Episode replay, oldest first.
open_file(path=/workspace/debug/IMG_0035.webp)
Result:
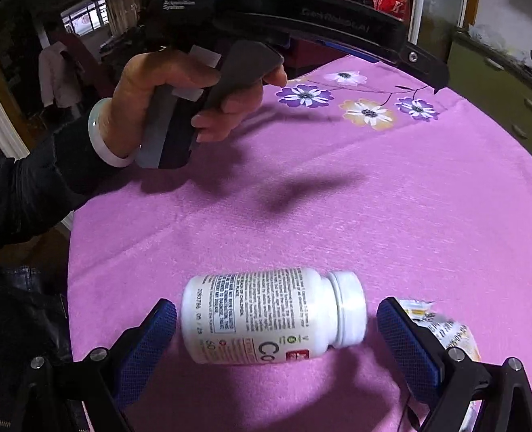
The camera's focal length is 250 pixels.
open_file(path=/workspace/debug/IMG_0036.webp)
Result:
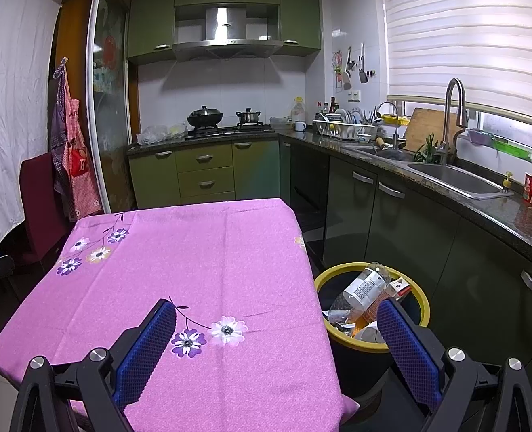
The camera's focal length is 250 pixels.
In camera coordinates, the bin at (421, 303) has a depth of 380 mm.
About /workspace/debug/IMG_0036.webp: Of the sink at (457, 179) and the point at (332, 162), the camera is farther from the point at (332, 162).
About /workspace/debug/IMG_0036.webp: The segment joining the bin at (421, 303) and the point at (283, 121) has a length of 2362 mm.
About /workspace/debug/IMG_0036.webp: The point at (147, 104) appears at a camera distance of 2078 mm.
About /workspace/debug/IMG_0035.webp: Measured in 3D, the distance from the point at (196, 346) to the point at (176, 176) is 153 mm.
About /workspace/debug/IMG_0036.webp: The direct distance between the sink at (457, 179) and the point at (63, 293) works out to 1213 mm.
